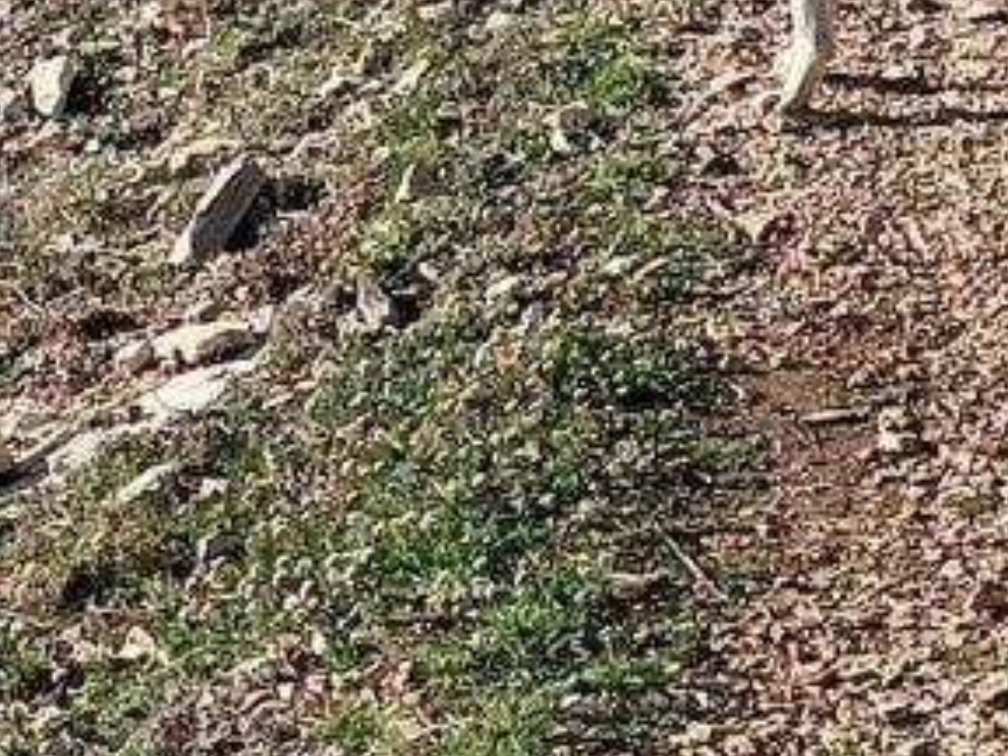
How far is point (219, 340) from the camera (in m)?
8.938
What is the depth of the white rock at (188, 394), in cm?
853.1
